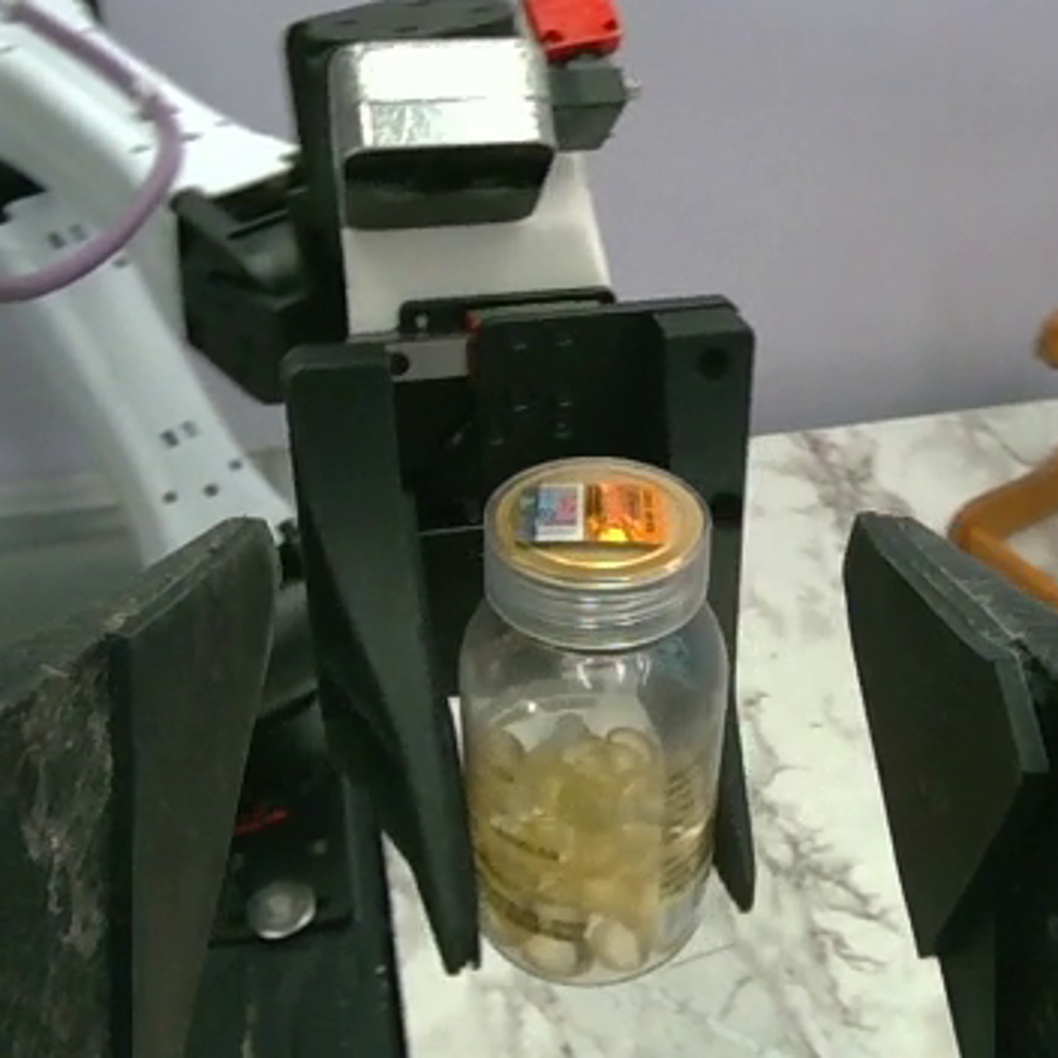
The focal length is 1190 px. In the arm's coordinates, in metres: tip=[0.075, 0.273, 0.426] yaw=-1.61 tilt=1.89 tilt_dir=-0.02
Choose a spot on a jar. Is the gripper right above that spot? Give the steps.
Jar: pixel (593, 668)
Going straight down, the gripper lands: below the image
Error right in the image ≈ 0.006 m
Error up in the image ≈ 0.023 m
Image right, in the arm's axes = (cos(yaw), sin(yaw)) = (cos(-1.61), sin(-1.61)) = (-0.039, -0.999)
Image up, in the arm's axes = (-sin(yaw), cos(yaw)) = (0.999, -0.039)
Move = error right × image right + error up × image up = 0.006 × (-0.039, -0.999) + 0.023 × (0.999, -0.039) = (0.023, -0.007) m
New position = tip + move = (0.075, 0.273) + (0.023, -0.007) = (0.098, 0.266) m
Length of the move = √(0.023² + (-0.007)²) = 0.024 m
Lined up (within 0.02 m)? 0.024 ≥ 0.02, so no
